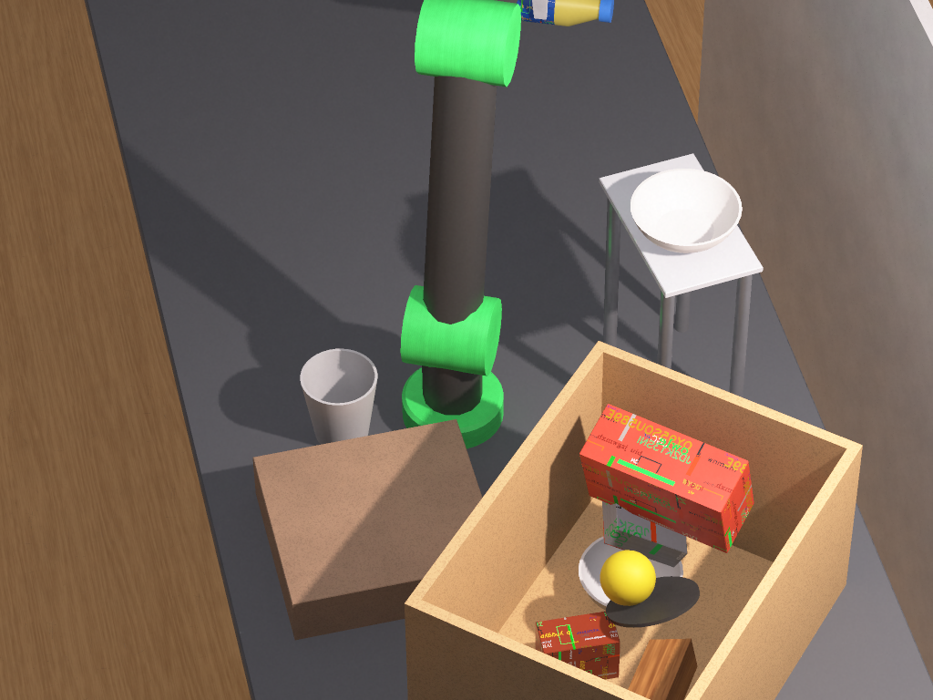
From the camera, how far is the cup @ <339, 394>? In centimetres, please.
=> approximately 358 centimeters
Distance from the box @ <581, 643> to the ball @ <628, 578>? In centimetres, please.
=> approximately 8 centimeters
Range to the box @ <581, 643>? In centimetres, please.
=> approximately 329 centimeters
